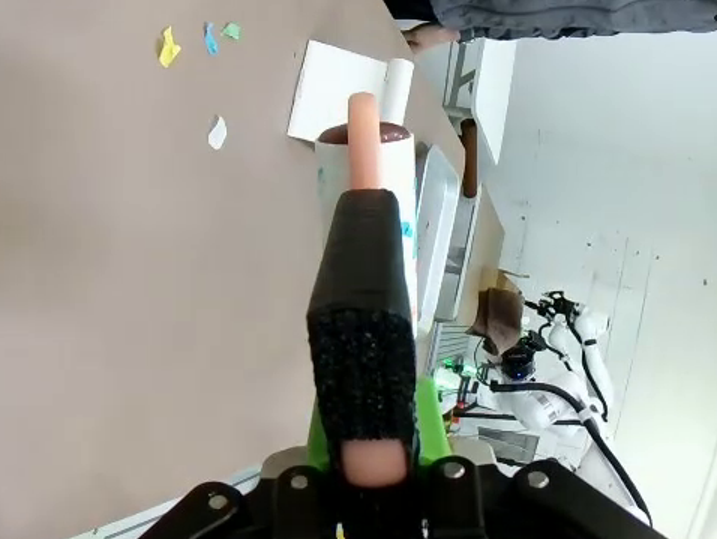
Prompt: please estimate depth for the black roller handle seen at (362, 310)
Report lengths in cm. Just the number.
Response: 9.0

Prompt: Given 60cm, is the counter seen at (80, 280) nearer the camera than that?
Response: yes

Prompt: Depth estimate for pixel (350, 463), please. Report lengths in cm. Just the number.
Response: 10.3

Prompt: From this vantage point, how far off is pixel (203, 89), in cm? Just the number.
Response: 38.8

